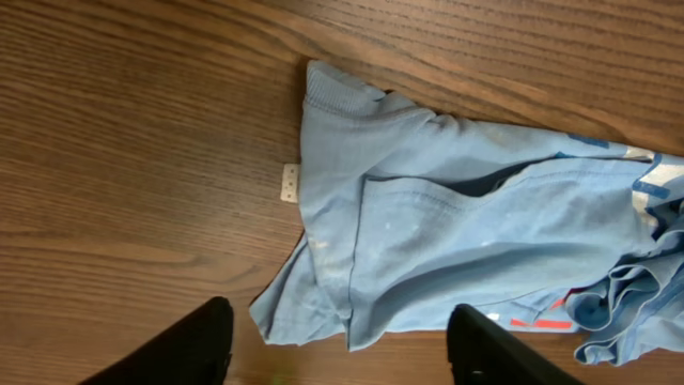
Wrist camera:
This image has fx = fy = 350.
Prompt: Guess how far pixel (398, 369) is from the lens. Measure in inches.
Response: Approximately 12.7 in

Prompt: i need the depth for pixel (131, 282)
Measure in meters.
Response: Approximately 0.242 m

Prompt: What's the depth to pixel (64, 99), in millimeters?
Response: Approximately 177 mm

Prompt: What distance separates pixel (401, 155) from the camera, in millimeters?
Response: Approximately 196 mm

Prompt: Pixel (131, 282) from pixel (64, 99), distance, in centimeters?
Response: Approximately 12.9 cm

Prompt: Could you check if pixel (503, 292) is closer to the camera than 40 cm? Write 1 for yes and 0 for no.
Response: 1

